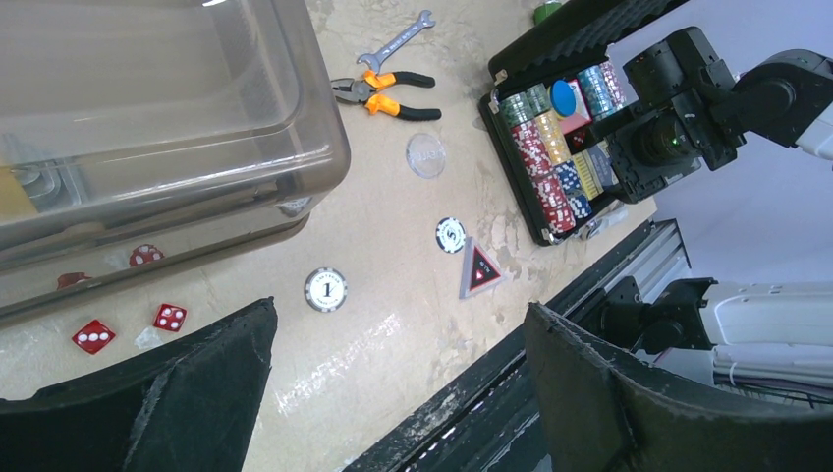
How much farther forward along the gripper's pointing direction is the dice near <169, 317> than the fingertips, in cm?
about 7.9 cm

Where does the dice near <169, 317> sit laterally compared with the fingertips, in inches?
left 6.8 in

